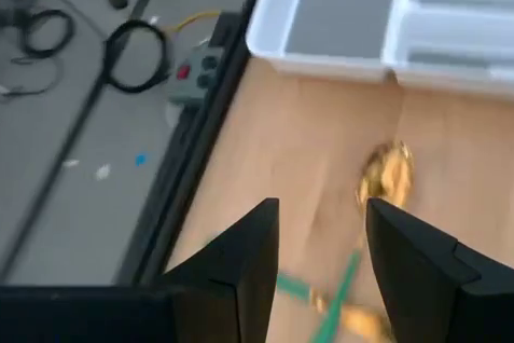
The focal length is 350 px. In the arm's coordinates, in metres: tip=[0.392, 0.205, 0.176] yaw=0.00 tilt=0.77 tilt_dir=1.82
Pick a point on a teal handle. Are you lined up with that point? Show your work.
Teal handle: pixel (327, 328)
Spot straight below the gripper: (364, 261)
Offset right in the image ~ -0.031 m
Offset up in the image ~ -0.047 m
Image right, in the arm's axes = (cos(yaw), sin(yaw)) = (cos(0.00), sin(0.00)) = (1.000, 0.000)
Image up, in the arm's axes = (-sin(yaw), cos(yaw)) = (0.000, 1.000)
Move = offset right * image right + offset up * image up = -0.031 * (1.000, 0.000) + (-0.047) * (0.000, 1.000) = (-0.031, -0.047) m
Goal = tip + move = (0.392, 0.205) + (-0.031, -0.047) = (0.361, 0.158) m
Length of the move = sqrt((-0.031)**2 + (-0.047)**2) = 0.056 m
Lined up (within 0.02 m)? 0.056 >= 0.02, so no
